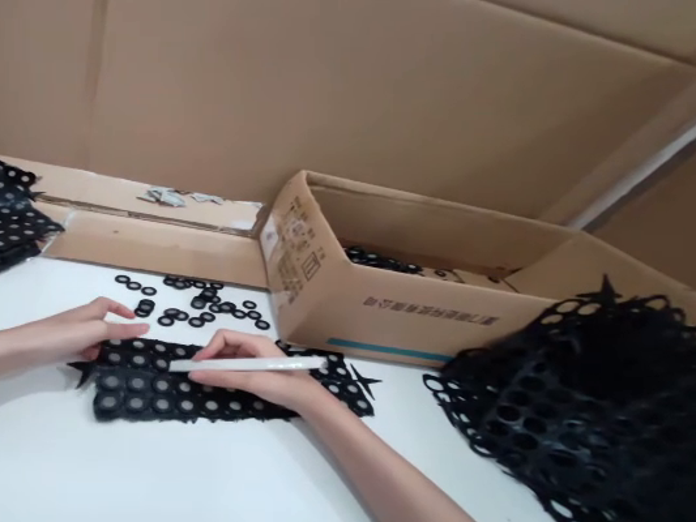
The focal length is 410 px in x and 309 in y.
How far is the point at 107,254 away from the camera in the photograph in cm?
46.8

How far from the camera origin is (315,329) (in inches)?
17.55

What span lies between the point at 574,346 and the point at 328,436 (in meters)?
0.29

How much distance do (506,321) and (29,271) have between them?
1.684ft

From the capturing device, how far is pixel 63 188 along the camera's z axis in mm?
584

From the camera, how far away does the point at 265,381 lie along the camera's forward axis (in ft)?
1.11

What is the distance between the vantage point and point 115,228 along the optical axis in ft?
1.77

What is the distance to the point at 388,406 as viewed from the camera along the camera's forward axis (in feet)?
1.47

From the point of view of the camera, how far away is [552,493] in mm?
426

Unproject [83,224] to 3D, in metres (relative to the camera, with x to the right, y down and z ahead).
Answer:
(-0.371, -0.075, 0.515)

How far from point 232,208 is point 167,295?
0.36m

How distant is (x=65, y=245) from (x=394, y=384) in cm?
45.9

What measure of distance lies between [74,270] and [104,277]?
1.49 inches

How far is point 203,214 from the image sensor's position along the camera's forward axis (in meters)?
0.70

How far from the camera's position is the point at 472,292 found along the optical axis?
1.459ft

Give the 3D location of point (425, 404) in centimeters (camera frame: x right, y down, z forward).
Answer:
(7.8, 20.5, 47.8)

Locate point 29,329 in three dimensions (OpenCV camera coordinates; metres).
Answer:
(-0.217, 0.063, 0.233)
